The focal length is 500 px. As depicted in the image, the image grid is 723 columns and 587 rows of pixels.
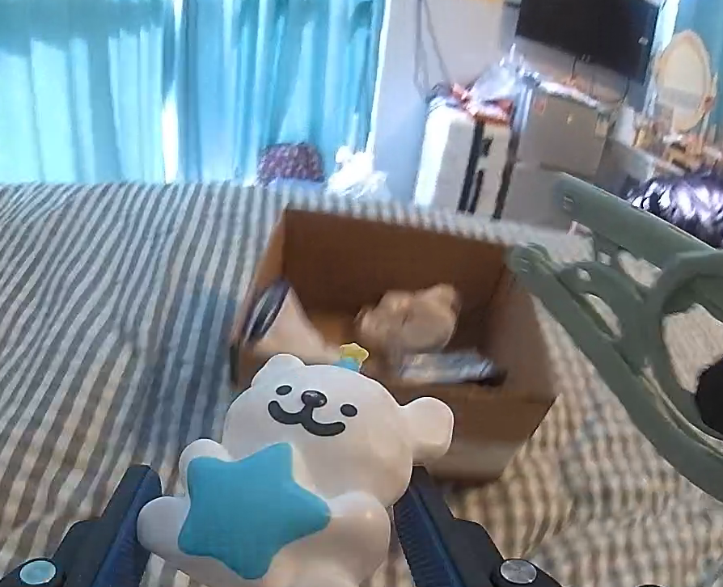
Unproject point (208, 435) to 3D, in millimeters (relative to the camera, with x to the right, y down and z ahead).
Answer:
(-115, 107, 354)

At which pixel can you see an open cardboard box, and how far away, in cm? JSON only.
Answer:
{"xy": [517, 354], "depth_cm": 38.6}

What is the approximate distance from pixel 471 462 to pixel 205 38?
2.168 m

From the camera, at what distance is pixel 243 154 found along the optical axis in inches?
89.83

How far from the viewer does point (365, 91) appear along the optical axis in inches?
84.52

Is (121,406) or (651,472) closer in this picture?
(121,406)

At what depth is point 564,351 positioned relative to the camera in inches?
19.66

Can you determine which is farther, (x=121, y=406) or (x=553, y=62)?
(x=553, y=62)

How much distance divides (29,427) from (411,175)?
7.065 ft

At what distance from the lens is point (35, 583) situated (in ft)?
0.188

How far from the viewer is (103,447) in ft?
1.013

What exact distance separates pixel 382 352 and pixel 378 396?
331mm

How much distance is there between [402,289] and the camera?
18.63 inches

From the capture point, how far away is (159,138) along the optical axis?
1986 mm

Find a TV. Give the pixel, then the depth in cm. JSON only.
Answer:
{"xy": [586, 14], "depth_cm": 183.1}

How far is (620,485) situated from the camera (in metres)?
0.371

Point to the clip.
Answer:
(667, 346)

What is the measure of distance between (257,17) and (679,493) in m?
2.240

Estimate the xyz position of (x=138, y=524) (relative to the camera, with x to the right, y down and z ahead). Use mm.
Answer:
(-43, 45, 84)

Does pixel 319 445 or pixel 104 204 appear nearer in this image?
pixel 319 445
